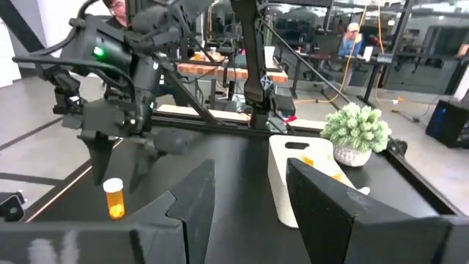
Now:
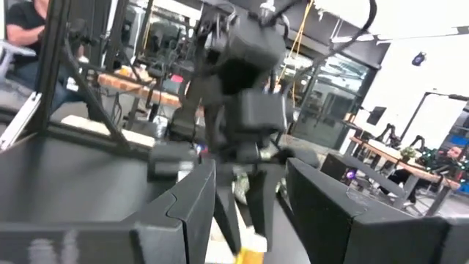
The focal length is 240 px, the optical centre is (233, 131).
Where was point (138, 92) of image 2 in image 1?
[214, 72]
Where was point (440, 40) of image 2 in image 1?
out of view
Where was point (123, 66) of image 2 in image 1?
[196, 52]
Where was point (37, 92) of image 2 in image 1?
hidden
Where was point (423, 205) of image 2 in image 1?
out of view
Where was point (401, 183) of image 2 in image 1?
out of view
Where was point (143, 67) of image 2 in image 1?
[214, 48]
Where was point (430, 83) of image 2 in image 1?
out of view
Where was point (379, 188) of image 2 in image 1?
out of view
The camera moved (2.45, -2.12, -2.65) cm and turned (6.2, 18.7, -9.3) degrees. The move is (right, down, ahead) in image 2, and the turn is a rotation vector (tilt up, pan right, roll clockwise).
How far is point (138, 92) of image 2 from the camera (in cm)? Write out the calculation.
Match in image 1: (214, 72)
Lens distortion: small
Without the rotation = (214, 72) rotated by (-6.2, -18.7, 9.3) degrees = (140, 87)
Parallax in y = 87 - 92 = -5 px, too small to triangulate
Depth ~ 161.5 cm
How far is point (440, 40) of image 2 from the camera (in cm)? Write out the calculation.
Match in image 1: out of view, so can't triangulate
Depth ~ 403.8 cm
